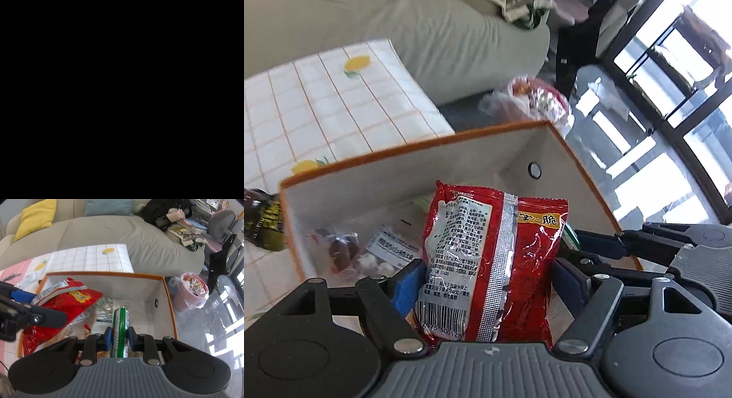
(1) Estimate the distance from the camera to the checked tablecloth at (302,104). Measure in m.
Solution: Approximately 0.328 m.
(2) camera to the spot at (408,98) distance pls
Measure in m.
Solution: 0.412 m from the camera.
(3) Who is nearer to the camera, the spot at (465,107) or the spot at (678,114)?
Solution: The spot at (465,107) is closest.
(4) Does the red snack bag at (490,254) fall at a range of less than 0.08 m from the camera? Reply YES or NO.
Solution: NO
